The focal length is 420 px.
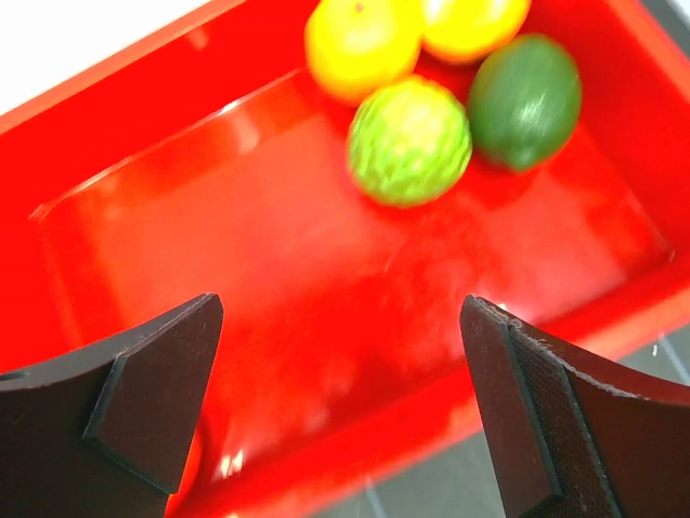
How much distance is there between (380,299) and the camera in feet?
0.937

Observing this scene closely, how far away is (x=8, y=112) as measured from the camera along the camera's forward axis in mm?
265

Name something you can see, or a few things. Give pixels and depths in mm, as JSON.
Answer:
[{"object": "red bin", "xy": [162, 86], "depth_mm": 286}]

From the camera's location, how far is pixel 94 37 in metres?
0.316

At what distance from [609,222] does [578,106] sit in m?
0.080

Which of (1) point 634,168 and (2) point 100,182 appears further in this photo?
(2) point 100,182

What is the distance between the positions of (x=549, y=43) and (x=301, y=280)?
8.46 inches

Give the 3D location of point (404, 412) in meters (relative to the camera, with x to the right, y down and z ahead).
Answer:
(0.034, 0.091, 0.249)

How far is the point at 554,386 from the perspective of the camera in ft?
0.279

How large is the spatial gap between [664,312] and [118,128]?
350 millimetres

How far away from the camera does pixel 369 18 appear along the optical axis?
25.0 centimetres

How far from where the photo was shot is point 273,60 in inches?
12.25

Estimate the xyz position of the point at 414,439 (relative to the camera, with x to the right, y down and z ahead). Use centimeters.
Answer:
(3.2, 8.6, 19.9)

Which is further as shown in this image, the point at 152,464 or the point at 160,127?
the point at 160,127

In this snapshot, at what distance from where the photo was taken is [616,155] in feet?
0.894

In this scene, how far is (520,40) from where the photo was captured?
0.255 metres

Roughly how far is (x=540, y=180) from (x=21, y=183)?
1.200 ft

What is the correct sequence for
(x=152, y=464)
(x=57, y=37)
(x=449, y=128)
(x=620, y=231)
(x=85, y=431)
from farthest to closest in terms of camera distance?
(x=57, y=37), (x=620, y=231), (x=449, y=128), (x=152, y=464), (x=85, y=431)
